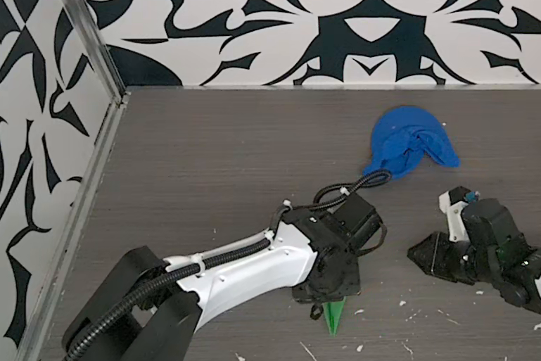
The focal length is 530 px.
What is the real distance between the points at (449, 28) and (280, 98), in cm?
41.9
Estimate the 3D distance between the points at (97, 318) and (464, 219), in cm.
47.0
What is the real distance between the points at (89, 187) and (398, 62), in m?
0.73
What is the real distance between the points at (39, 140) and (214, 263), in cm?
66.3
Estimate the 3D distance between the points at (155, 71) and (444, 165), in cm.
70.2
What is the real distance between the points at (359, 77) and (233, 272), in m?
0.80
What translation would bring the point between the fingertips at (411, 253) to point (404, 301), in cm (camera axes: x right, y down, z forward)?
-1.2, 8.4, 0.8
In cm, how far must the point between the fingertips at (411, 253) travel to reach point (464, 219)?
19.5
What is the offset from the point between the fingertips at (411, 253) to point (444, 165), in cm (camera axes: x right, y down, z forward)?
8.8, -14.2, 17.6
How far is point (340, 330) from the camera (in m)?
0.86
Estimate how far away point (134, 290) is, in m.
0.52
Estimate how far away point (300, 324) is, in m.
0.89
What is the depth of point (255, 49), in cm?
120.3
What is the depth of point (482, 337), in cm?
87.7
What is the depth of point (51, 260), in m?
1.02
